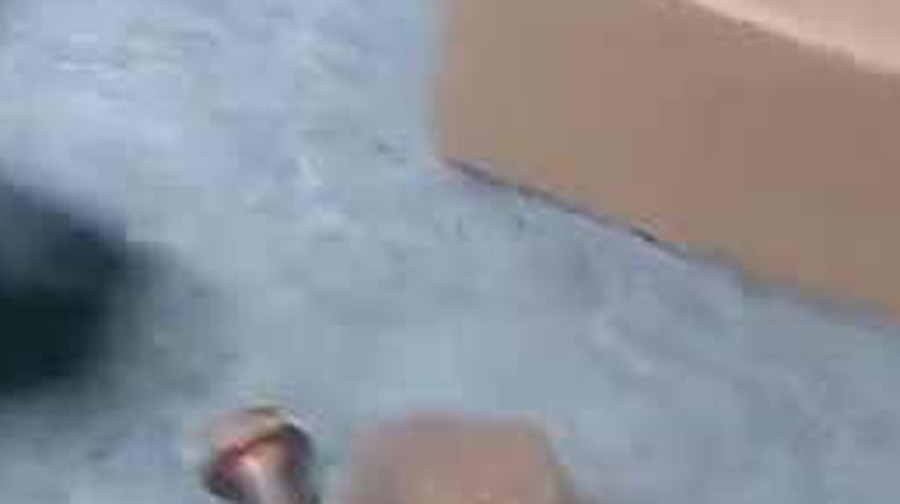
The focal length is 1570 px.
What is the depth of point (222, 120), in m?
0.371
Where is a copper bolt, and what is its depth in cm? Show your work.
Pixel: (257, 456)
Opposite edges: (243, 501), (304, 433)
Apparent size = sqrt((304 - 243)^2 + (501 - 433)^2) = 91 px
Actual size: about 1.7 cm
Distance from the camera = focal length * actual size / apparent size = 1570 * 1.7 / 91 = 29.3 cm
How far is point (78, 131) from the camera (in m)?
0.363
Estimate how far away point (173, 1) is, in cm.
39.8
